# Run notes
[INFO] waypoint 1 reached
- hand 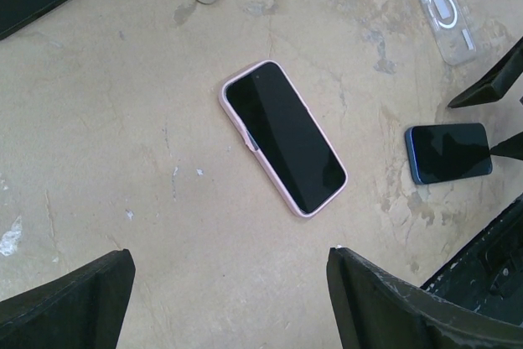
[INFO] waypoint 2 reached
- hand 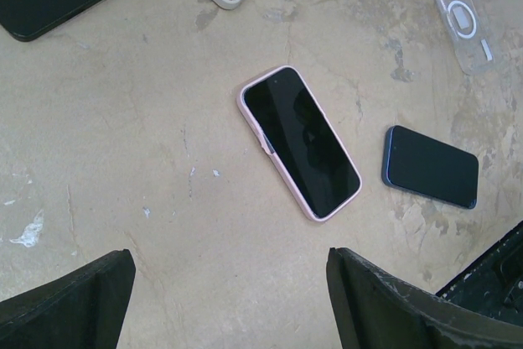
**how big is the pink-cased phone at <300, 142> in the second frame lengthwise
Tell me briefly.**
It's 154 millimeters long.

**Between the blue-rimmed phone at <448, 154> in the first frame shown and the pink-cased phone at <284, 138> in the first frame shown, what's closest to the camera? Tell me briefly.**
The pink-cased phone is in front.

